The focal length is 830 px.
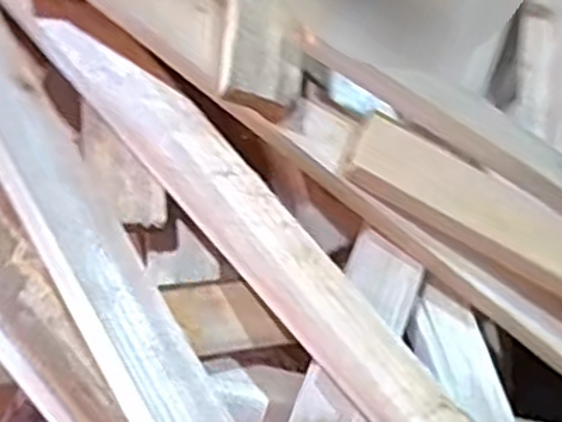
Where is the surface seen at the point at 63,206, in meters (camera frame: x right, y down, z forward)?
(-0.100, 0.000, 0.388)

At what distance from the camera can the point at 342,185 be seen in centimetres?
44.9

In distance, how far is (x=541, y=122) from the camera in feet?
1.903

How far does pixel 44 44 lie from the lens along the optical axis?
458mm

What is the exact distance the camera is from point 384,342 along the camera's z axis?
426mm

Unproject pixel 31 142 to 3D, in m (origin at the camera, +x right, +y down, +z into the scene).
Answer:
(-0.118, -0.031, 0.406)

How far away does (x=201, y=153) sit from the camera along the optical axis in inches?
17.49

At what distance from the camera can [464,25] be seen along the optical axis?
54.1cm

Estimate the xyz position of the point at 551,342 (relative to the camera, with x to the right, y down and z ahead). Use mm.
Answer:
(164, 80, 490)

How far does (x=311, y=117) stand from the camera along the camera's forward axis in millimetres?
458

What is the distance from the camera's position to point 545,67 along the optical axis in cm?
59.5

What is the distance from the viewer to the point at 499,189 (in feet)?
1.570
